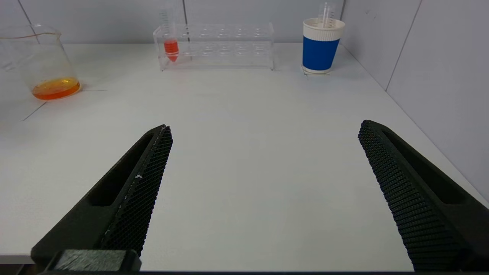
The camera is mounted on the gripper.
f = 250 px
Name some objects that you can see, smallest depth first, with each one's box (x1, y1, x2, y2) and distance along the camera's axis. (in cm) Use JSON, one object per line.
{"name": "glass beaker", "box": [0, 24, 81, 100], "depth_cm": 38.1}
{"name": "blue paper cup", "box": [303, 18, 345, 74], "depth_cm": 46.0}
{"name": "clear plastic tube", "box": [159, 0, 179, 62], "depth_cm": 61.6}
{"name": "clear test tube rack", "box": [153, 23, 274, 71], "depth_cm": 65.7}

